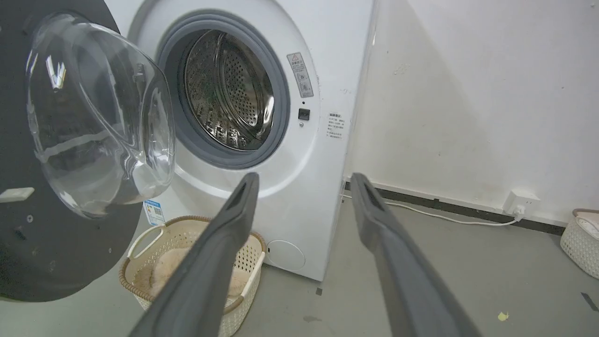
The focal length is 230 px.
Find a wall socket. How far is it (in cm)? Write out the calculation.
Position in the image: (521, 198)
Edges: (506, 200), (537, 207)
Size in the image = √((537 - 506)² + (207 - 200)²) = 32 px
Real size ≈ 11.4 cm
Distance = focal length × real size / size in the image = 230 × 11.4 / 32 = 81.9 cm
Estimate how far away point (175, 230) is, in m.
0.636
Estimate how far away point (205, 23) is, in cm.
44.5
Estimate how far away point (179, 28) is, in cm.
47.0
